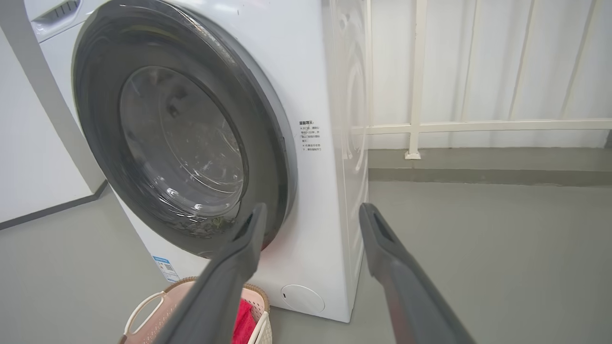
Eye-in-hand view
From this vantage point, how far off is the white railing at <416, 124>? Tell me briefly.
The white railing at <416, 124> sits about 963 millimeters away.
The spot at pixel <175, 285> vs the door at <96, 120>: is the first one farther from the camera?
Yes.
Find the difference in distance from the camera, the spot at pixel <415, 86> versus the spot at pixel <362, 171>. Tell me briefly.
Roughly 332 millimeters farther from the camera.
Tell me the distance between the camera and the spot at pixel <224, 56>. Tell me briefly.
Looks like 279 millimeters.
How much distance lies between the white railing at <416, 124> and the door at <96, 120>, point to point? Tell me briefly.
Close to 1013 millimeters.
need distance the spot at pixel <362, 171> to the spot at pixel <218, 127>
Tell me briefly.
Just about 336 millimeters.
